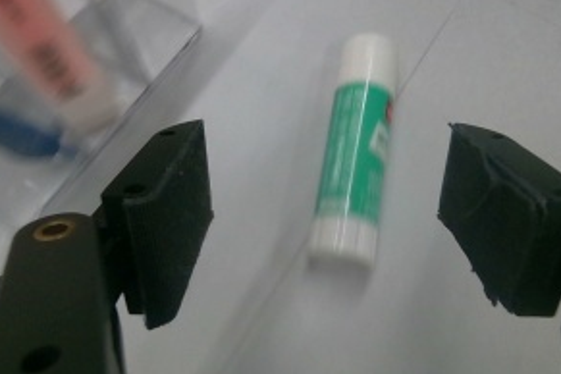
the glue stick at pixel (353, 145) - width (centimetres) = 2.3
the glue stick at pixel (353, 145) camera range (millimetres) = 158
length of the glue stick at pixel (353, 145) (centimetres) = 10.4
